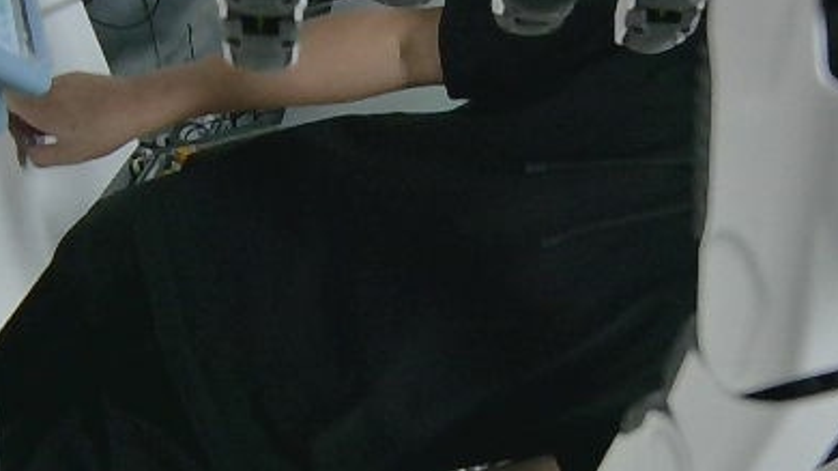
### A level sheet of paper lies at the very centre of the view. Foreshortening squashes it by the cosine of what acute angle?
82 degrees

